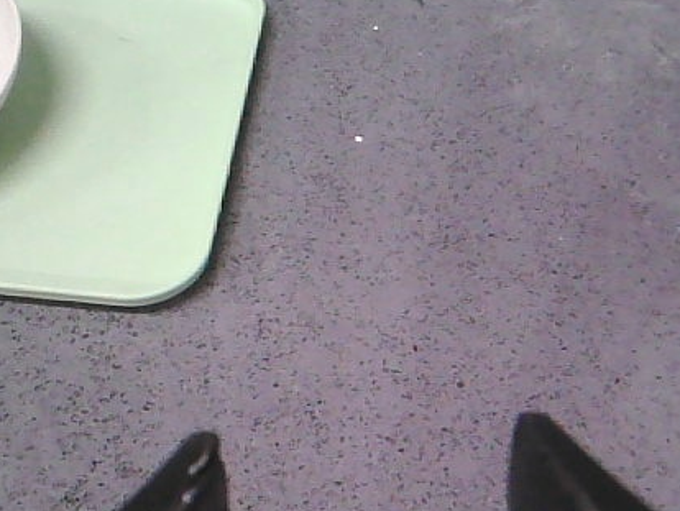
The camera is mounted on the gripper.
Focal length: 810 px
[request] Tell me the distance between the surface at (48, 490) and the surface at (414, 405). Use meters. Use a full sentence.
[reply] Going straight from the surface at (48, 490) to the surface at (414, 405) covers 0.15m.
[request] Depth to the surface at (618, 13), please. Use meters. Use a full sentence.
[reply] The distance from the camera to the surface at (618, 13) is 0.57m.
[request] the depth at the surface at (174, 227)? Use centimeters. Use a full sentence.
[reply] The depth of the surface at (174, 227) is 41cm.
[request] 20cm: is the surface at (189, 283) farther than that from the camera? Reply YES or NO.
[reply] YES
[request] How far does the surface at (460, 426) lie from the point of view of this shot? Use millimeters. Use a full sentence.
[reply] The distance between the lens and the surface at (460, 426) is 348mm.
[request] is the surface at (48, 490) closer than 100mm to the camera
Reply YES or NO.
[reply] NO
